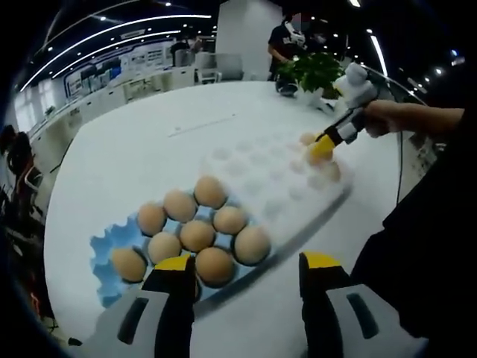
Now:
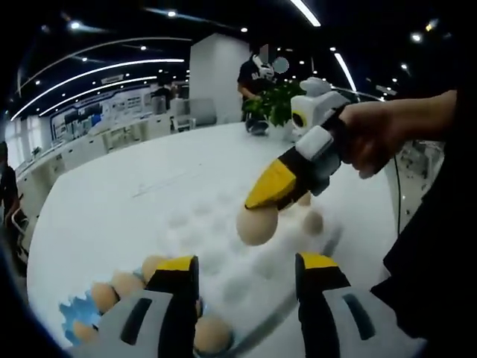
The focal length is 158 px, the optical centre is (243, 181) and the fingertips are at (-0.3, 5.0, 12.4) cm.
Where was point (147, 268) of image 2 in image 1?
[202, 187]
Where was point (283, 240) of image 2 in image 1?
[309, 180]
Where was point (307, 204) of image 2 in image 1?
[330, 158]
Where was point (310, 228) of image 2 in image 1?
[330, 176]
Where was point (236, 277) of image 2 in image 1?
[272, 201]
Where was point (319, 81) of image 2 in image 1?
[359, 69]
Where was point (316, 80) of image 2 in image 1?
[356, 68]
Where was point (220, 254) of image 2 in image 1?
[261, 182]
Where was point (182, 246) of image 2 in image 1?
[227, 174]
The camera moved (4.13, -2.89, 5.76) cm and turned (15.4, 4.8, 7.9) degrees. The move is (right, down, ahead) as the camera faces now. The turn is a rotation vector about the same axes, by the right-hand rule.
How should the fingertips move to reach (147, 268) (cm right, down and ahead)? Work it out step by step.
Same point in image 1: (202, 187)
Lens distortion: too large to triangulate
Depth by eye ≈ 13.8 cm
Right of the camera ≈ -11.0 cm
Down from the camera ≈ 9.9 cm
From the fingertips = (right, down, depth) - fingertips = (-11.0, 9.9, 13.8) - (-0.3, 5.0, 12.4) = (-10.7, 4.9, 1.4) cm
Would closing now pinch that exact spot? no
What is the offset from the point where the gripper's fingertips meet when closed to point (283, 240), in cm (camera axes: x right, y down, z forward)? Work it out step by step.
Same point in image 1: (309, 180)
Lens distortion: too large to triangulate
Depth by eye ≈ 21.6 cm
Right of the camera ≈ 5.9 cm
Down from the camera ≈ 8.6 cm
From the fingertips = (right, down, depth) - fingertips = (5.9, 8.6, 21.6) - (-0.3, 5.0, 12.4) = (6.2, 3.6, 9.2) cm
Would closing now pinch that exact spot? no
